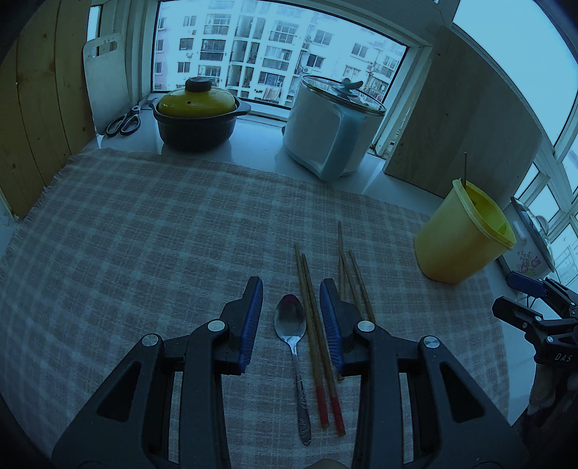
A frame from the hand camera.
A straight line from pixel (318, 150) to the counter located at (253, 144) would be 14 centimetres long.
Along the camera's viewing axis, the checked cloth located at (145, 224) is 24 centimetres out.
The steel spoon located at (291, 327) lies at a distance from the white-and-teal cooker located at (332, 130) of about 28 centimetres.
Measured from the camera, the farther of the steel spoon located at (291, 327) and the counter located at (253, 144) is the counter.
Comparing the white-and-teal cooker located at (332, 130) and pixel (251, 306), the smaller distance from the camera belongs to pixel (251, 306).
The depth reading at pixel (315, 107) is 31 centimetres.
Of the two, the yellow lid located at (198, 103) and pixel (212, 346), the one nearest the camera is pixel (212, 346).
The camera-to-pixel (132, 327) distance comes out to 16 centimetres.
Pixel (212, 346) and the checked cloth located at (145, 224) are 24 centimetres apart.
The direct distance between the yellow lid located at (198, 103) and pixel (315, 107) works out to 19 centimetres.
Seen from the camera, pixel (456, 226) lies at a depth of 24 centimetres.
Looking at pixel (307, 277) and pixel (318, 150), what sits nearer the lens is pixel (307, 277).
